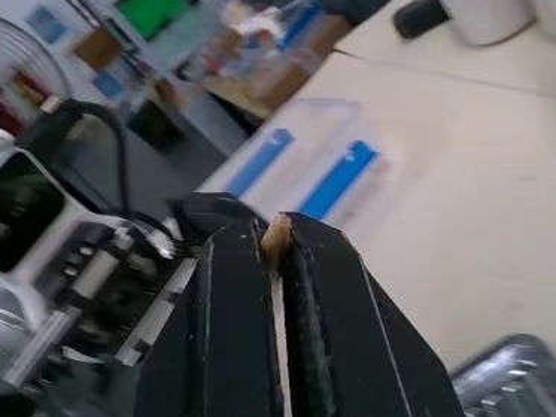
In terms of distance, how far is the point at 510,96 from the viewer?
1.667 feet

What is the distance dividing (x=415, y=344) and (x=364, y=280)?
1.1 centimetres

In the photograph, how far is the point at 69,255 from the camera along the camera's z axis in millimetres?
238

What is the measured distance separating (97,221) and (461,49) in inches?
19.49

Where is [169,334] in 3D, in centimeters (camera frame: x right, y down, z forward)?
(-1.3, 1.5, 7.0)

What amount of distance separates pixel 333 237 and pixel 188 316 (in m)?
0.025

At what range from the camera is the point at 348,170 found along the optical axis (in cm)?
48.2

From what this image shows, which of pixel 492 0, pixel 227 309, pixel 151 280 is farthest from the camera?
pixel 492 0

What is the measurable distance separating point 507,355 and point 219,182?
1.326 ft

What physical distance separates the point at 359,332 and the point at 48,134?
19.8cm

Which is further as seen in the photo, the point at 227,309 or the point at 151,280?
the point at 151,280

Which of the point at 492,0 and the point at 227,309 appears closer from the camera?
the point at 227,309

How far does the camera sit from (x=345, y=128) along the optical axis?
0.531 m

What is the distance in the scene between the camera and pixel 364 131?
530mm

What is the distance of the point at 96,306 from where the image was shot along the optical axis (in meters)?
0.226

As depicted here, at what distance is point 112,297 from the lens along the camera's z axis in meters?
0.229

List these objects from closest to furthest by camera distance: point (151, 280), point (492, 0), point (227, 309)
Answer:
point (227, 309) < point (151, 280) < point (492, 0)

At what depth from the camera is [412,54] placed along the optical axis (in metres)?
0.688

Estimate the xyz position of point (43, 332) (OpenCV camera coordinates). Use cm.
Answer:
(-9.0, 4.8, 22.2)

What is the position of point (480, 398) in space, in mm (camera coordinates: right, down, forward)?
(103, 97, 309)

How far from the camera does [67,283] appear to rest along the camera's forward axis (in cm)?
23.0

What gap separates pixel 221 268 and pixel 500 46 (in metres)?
0.568
